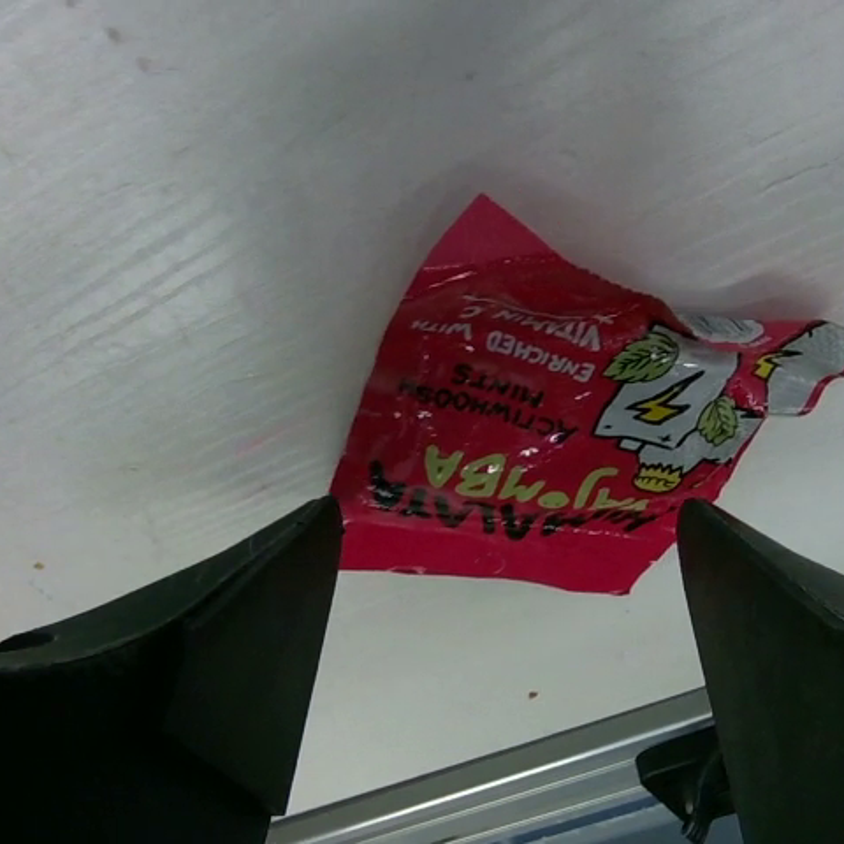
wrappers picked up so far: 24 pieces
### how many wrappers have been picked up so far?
24 pieces have been picked up so far.

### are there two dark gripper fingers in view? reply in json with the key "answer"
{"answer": "yes"}

### Hey, is the hand aimed at the pink packet at (510, 422) to within about 0.01 m? Answer yes or no.
No.

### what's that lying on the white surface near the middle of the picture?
it's a torn, crumpled red mint wrapper.

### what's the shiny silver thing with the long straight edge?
a metal rail or frame

